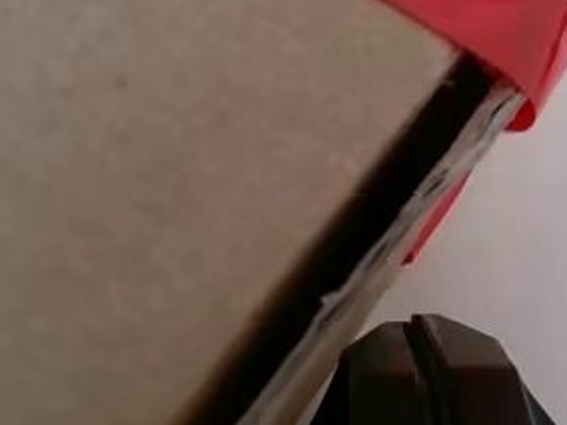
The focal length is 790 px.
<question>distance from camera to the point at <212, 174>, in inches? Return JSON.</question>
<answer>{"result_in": 2.5}</answer>
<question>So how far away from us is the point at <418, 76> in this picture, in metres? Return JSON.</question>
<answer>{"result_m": 0.068}</answer>
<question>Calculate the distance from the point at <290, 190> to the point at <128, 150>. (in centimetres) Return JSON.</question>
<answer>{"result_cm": 1.3}</answer>
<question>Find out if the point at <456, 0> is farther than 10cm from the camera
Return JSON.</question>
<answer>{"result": false}</answer>
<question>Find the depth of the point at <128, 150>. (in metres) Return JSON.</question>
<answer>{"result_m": 0.064}</answer>
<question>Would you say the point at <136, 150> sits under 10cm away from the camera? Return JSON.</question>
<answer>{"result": true}</answer>
